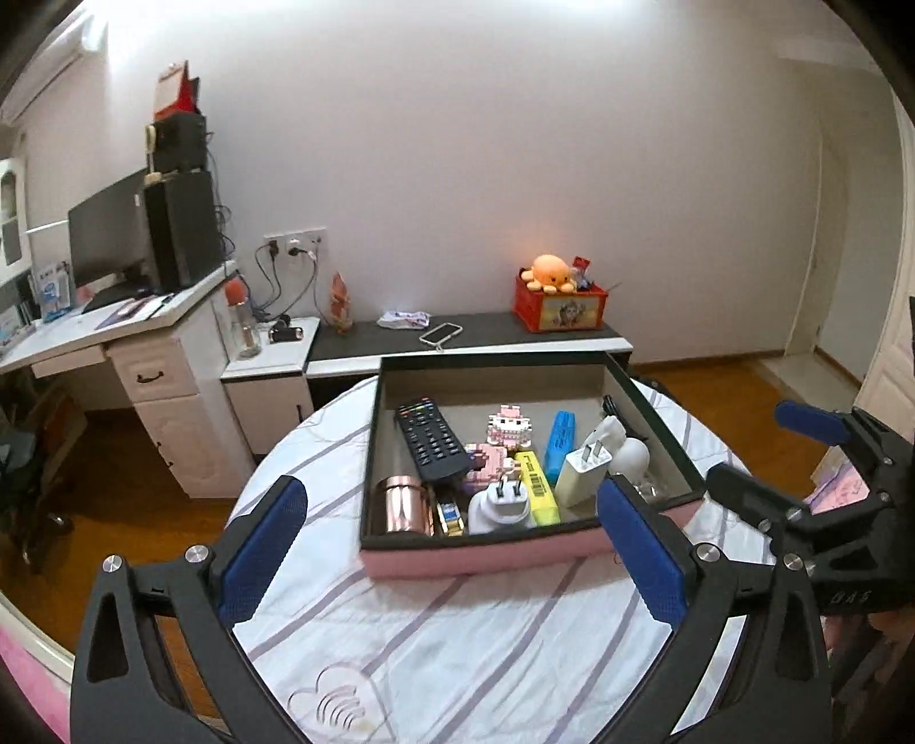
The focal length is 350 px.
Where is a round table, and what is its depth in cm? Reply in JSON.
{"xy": [458, 641], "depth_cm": 19.0}
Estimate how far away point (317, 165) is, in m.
1.015
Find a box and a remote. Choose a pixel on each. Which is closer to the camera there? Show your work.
Box: pixel (486, 554), depth: about 22.1 cm
Remote: pixel (430, 441), depth: about 31.2 cm
Comparison: 22.1 < 31.2
Answer: box
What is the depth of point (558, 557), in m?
0.237
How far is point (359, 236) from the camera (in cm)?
119.1
